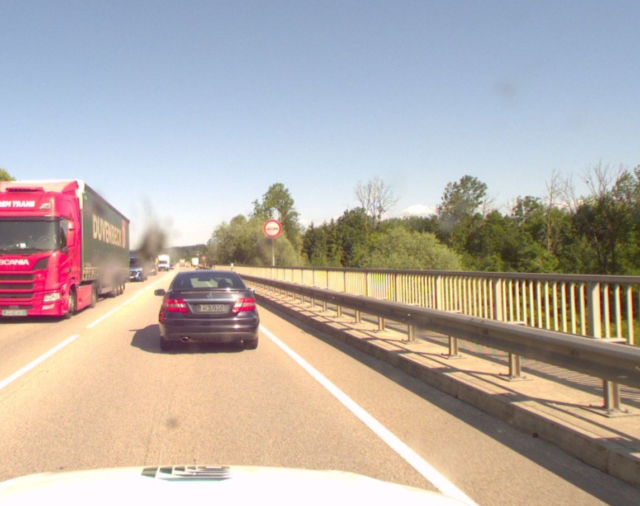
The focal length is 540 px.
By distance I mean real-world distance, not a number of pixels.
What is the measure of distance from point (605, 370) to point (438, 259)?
46801mm

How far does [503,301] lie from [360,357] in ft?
7.21

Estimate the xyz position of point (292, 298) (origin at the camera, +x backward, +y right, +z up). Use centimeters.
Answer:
(-1868, -107, -153)

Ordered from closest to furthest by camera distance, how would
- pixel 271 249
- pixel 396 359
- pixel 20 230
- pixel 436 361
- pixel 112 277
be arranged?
pixel 436 361 < pixel 396 359 < pixel 20 230 < pixel 112 277 < pixel 271 249

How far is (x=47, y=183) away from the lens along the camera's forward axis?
50.8 ft

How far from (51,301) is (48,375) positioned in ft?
23.1

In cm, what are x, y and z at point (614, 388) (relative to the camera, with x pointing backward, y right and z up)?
(-532, 234, -113)

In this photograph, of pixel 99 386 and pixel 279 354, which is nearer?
pixel 99 386

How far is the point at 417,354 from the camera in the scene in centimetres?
803

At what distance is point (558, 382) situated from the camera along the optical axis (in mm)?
6299

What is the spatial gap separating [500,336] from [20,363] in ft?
21.0

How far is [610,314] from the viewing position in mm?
7024

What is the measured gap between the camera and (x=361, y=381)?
7.08 metres

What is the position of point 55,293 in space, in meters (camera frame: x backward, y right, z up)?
(-12.95, -6.87, -1.04)

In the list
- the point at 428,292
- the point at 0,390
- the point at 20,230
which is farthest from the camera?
the point at 20,230

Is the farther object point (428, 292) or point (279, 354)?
point (428, 292)

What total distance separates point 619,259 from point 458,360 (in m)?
76.1

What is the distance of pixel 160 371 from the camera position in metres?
7.17

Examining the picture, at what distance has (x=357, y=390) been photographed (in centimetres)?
649

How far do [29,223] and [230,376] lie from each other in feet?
35.5

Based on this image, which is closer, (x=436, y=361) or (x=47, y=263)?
(x=436, y=361)

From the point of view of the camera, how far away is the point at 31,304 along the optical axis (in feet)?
42.0

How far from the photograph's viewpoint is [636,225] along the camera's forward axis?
70.2 meters
